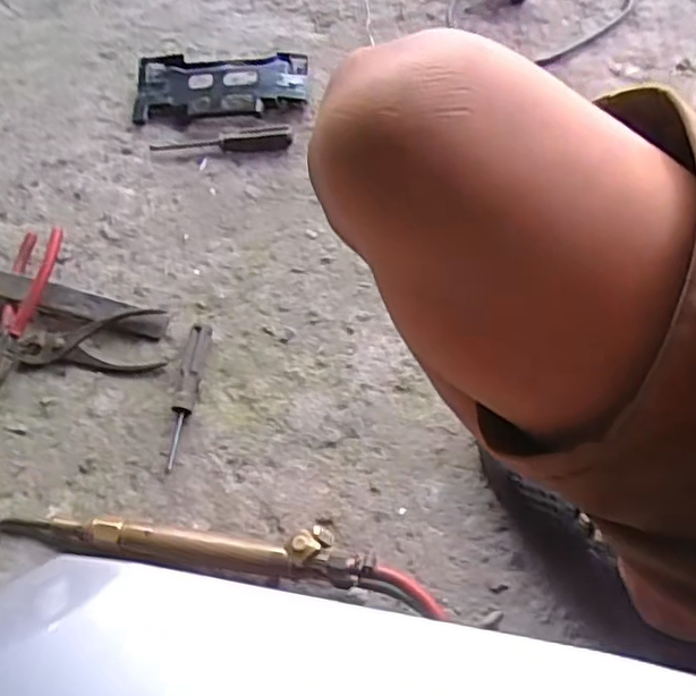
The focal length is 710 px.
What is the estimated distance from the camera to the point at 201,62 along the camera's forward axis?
0.853 meters

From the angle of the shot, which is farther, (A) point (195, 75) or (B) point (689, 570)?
(A) point (195, 75)

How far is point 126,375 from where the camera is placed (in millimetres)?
699

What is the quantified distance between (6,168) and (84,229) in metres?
0.147

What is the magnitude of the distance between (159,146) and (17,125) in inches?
7.44

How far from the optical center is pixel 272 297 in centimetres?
72.9

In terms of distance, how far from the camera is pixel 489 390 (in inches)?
12.35

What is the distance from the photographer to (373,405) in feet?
2.185

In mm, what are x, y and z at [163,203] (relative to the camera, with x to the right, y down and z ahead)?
(-205, -161, 792)

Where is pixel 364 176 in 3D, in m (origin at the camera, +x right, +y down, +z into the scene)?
(0.006, -0.066, 0.274)

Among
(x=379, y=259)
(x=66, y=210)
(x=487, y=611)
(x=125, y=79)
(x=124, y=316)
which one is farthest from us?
(x=125, y=79)

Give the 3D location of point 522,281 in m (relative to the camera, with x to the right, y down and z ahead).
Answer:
(0.068, -0.026, 0.280)

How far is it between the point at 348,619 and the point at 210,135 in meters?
0.716

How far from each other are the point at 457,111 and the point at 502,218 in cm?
4.3

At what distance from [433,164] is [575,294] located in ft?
0.246

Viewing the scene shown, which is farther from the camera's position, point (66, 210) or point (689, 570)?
point (66, 210)

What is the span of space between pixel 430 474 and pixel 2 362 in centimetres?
43.2

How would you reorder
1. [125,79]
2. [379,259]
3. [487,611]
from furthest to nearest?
[125,79] → [487,611] → [379,259]

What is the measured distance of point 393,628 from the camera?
0.209 meters

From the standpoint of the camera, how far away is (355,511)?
0.619 meters

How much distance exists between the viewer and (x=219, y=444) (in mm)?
656

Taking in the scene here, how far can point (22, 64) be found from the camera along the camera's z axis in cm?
91.2
